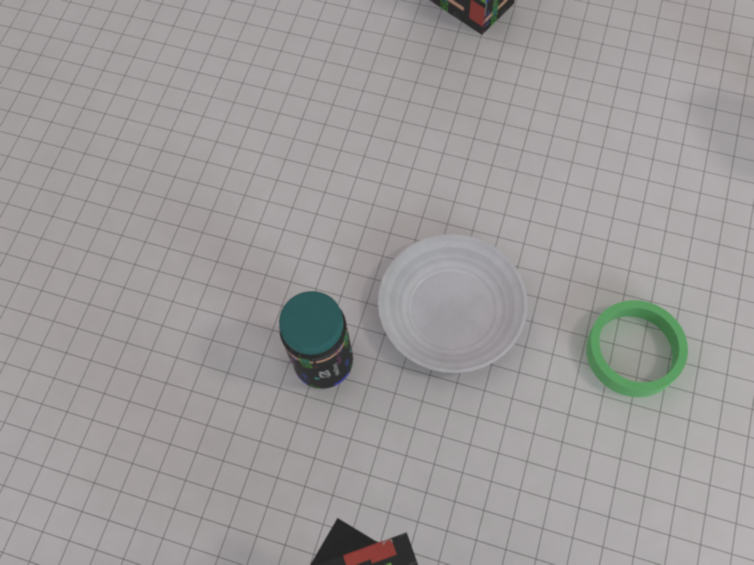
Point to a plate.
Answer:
[452,303]

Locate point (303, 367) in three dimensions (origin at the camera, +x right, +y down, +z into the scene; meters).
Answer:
(-0.067, 0.078, 0.757)

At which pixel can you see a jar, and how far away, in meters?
[316,339], 0.714 meters

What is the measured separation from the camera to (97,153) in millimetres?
939

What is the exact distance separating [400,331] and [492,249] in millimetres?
128

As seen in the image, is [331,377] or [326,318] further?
[331,377]

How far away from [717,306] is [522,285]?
0.657 feet

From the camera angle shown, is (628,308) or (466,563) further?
(628,308)

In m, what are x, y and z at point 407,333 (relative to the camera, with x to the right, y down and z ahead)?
(0.030, 0.051, 0.830)

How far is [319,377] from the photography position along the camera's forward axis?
0.780 meters

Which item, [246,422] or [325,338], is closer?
[325,338]

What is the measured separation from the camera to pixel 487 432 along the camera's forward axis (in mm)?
799

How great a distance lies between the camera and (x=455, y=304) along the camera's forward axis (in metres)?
0.847

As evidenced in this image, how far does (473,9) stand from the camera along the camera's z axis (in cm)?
95.8

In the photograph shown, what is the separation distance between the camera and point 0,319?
2.833 ft

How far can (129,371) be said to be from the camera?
32.92 inches

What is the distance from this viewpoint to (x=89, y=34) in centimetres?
100.6

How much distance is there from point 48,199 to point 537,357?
0.557m

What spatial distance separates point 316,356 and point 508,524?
238 millimetres
